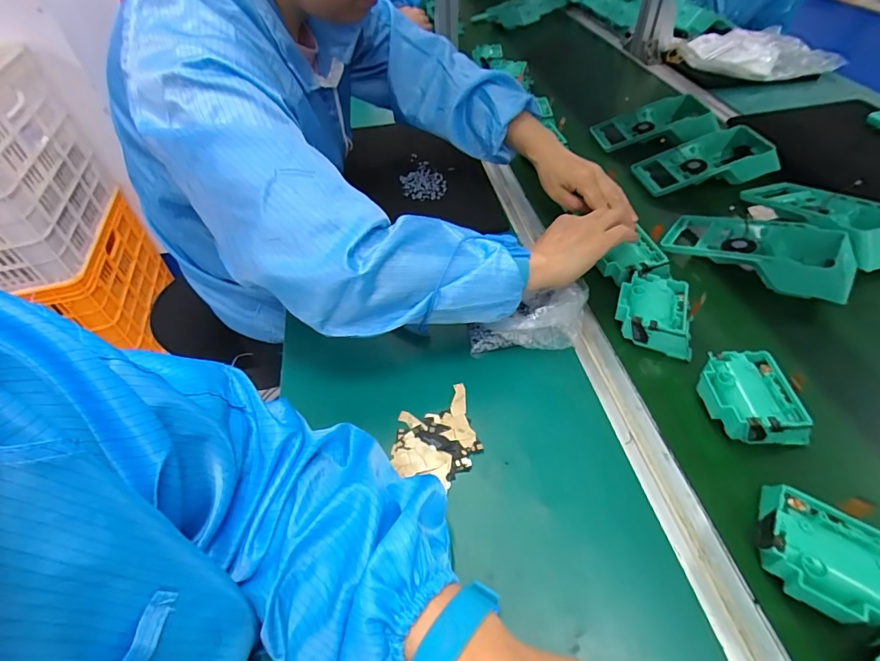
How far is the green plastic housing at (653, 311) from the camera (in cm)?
47.2
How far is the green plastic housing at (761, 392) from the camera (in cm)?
39.6
